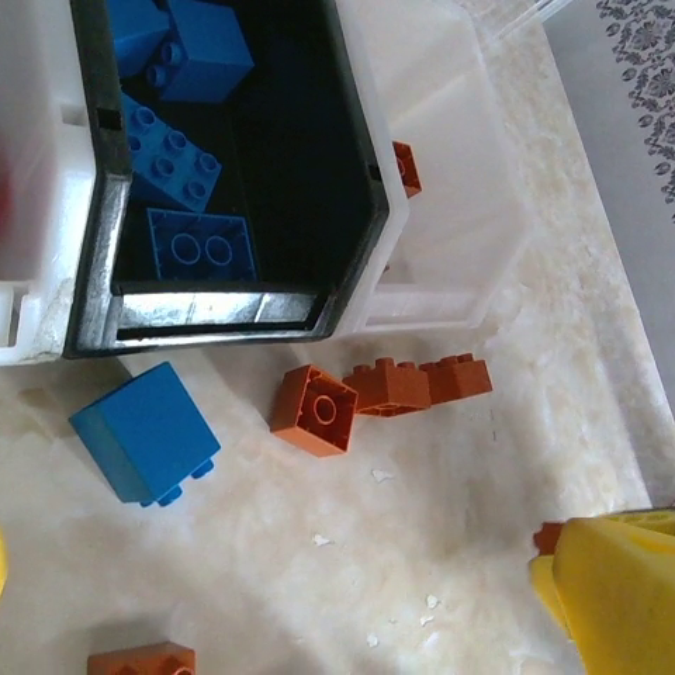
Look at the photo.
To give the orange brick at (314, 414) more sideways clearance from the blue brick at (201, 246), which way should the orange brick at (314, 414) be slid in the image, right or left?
right
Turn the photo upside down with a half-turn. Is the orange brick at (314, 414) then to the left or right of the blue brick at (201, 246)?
left
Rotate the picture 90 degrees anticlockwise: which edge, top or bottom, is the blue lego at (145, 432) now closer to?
bottom
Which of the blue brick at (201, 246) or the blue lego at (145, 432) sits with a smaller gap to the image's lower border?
the blue lego
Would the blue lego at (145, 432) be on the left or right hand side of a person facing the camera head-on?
right
